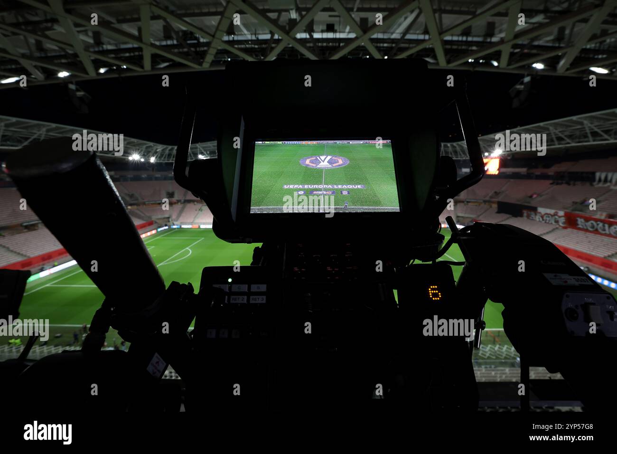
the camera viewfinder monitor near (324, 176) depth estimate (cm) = 37
